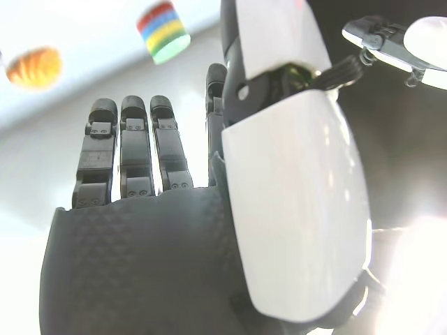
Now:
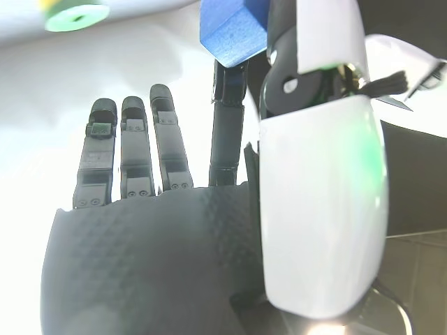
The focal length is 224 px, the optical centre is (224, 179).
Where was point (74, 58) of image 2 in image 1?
[148, 87]
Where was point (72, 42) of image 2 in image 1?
[145, 74]
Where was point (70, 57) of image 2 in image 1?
[145, 86]
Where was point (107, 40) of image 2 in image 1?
[170, 68]
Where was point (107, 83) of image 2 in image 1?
[175, 103]
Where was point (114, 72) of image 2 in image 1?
[179, 93]
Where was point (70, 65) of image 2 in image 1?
[146, 93]
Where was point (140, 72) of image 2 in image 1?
[199, 89]
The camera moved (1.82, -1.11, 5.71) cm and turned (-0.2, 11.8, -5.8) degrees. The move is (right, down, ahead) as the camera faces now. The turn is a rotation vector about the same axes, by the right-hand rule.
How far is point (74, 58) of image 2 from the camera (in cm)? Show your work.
In image 1: (148, 87)
Lens distortion: too large to triangulate
Depth by eye ≈ 31.1 cm
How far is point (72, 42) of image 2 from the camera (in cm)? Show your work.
In image 1: (145, 74)
Lens distortion: too large to triangulate
Depth by eye ≈ 31.5 cm
